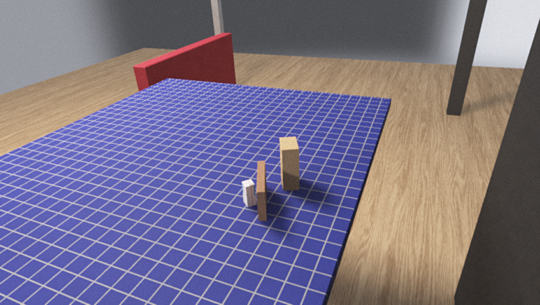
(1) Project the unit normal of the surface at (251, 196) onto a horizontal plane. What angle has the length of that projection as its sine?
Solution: 90°
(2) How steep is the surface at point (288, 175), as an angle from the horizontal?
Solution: 90°
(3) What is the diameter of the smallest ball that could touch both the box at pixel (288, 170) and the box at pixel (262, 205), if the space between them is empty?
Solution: 0.035 m
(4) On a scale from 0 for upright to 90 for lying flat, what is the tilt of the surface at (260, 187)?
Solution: 90°
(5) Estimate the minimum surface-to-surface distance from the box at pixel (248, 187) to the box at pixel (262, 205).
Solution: 0.005 m
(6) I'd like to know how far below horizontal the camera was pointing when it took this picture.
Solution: 29°
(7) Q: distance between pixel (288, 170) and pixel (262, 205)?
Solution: 0.112 m
